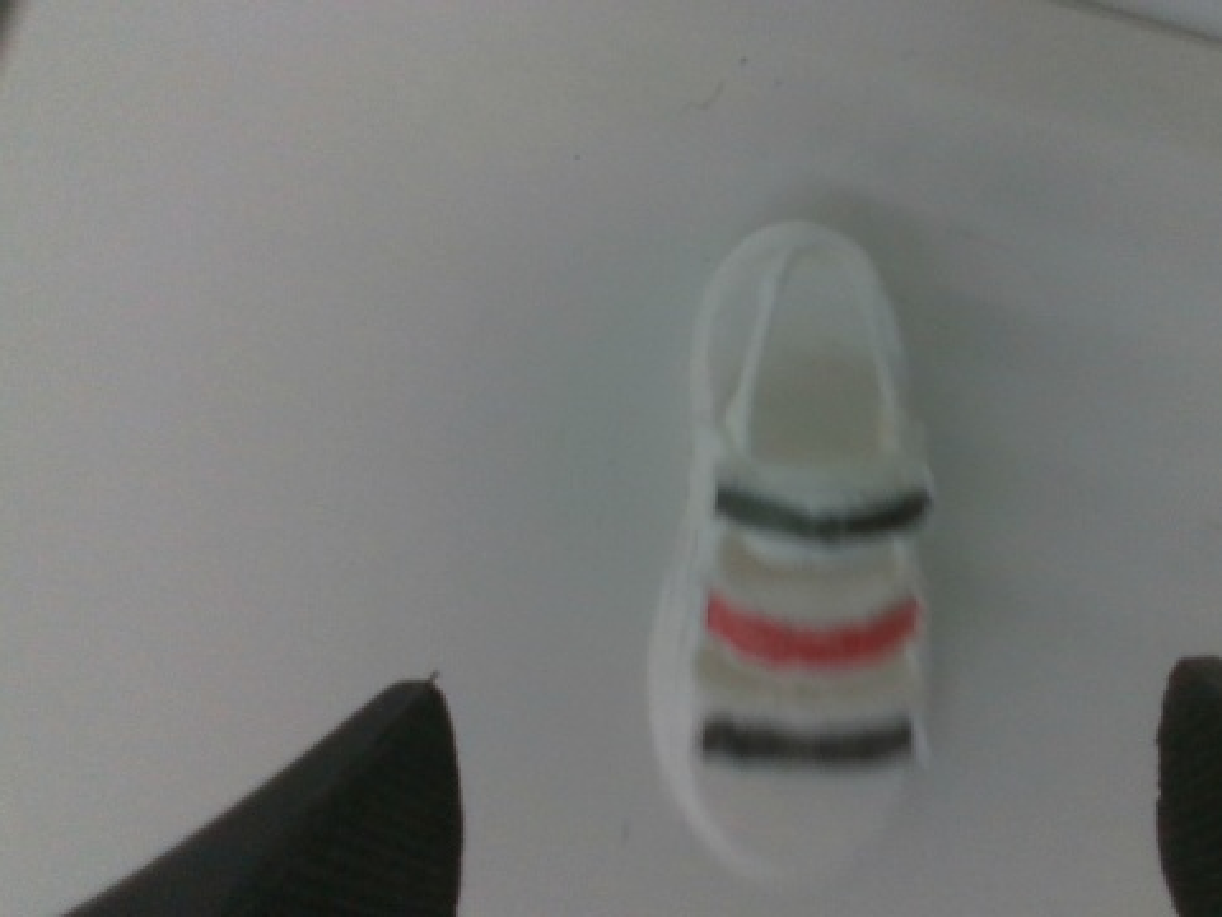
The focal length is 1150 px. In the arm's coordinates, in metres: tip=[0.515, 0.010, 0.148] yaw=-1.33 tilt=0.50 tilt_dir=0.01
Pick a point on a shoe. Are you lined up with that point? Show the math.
Shoe: pixel (785, 661)
Where the gripper would land: (728, 662)
Error right in the image ~ 0.012 m
Error up in the image ~ 0.000 m
Image right, in the arm's axes = (cos(yaw), sin(yaw)) = (cos(-1.33), sin(-1.33)) = (0.238, -0.971)
Image up, in the arm's axes = (-sin(yaw), cos(yaw)) = (0.971, 0.238)
Move = error right * image right + error up * image up = 0.012 * (0.238, -0.971) + 0.000 * (0.971, 0.238) = (0.003, -0.012) m
Target = tip + move = (0.515, 0.010) + (0.003, -0.012) = (0.518, -0.002) m
Length of the move = sqrt(0.003**2 + (-0.012)**2) = 0.012 m
Lined up (within 0.02 m)? 0.012 < 0.02, so yes
